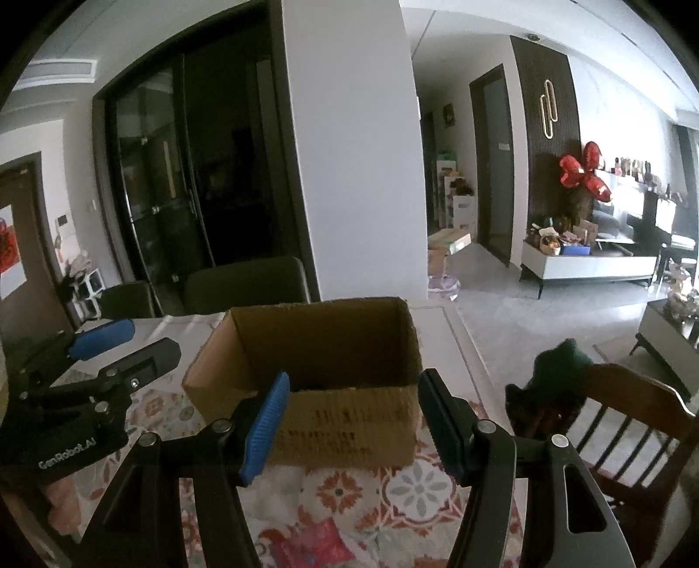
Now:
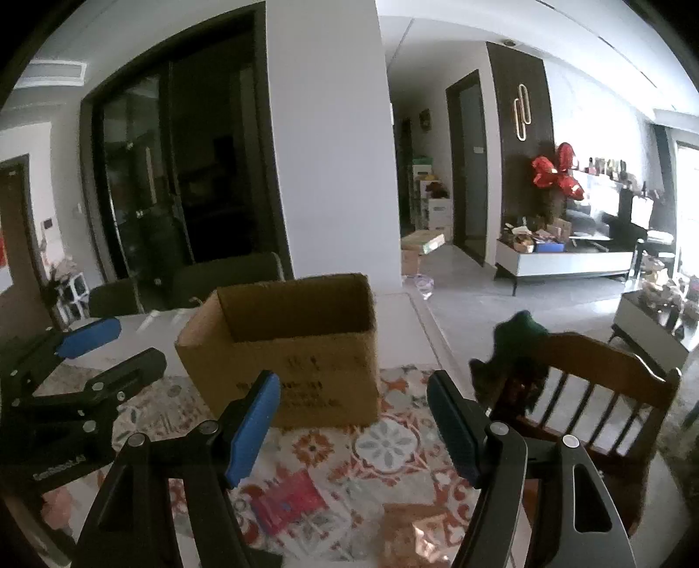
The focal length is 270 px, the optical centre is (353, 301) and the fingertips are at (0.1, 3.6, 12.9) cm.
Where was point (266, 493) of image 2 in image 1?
[287, 539]
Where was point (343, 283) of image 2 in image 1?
[378, 308]
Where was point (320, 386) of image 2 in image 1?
[352, 437]
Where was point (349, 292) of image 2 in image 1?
[384, 317]
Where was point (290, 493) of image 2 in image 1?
[313, 541]
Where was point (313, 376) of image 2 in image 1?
[345, 427]
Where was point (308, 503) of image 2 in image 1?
[333, 554]
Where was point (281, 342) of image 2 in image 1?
[308, 394]
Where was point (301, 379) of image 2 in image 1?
[330, 430]
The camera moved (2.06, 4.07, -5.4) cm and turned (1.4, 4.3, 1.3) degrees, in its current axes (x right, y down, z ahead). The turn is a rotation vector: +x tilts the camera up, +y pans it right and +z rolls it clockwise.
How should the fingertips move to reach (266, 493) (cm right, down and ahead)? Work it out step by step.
Same point in image 1: (287, 539)
Lens distortion: too large to triangulate
Depth ≈ 23.4 cm
Right of the camera ≈ -9.8 cm
Down from the camera ≈ 21.5 cm
Offset = (right, down, depth) − fingertips = (-9.8, 21.5, 23.4) − (0.1, 3.6, 12.9) = (-9.9, 17.9, 10.5) cm
Would closing now pinch that exact spot? no
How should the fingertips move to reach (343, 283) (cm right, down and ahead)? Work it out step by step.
Same point in image 1: (378, 308)
Lens distortion: small
With the camera's turn undone = (378, 308) rotated by (-1.4, -4.3, -1.3) degrees = (358, 314)
Disparity in y = 314 − 283 = 31 px
Pixels from centre = 314 − 301 = 13 px
Depth = (focal length × move down − pixels from centre × move ahead) ÷ disparity = (270 × 4.07 − 13 × (-5.4)) ÷ 31 = (1098.9 − (-70.2)) ÷ 31 = 1169.1 ÷ 31 = 37.7 cm
Right of the camera = (x − centre x) × depth ÷ focal length = (343 − 353) × 37.7 ÷ 270 = -1.4 cm
Down from the camera = (y − centre y) × depth ÷ focal length = (283 − 301) × 37.7 ÷ 270 = -2.5 cm
Offset = (right, down, depth) − fingertips = (-1.4, -2.5, 37.7) − (0.1, 3.6, 12.9) = (-1.5, -6.1, 24.8) cm
Would closing now pinch that exact spot? no
